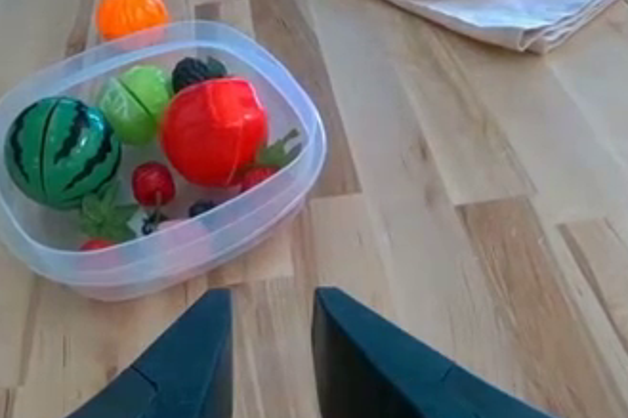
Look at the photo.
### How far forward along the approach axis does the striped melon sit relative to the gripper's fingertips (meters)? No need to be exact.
0.20 m

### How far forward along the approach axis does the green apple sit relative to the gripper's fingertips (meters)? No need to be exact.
0.23 m

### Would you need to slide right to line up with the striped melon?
nope

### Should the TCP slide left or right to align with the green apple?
left

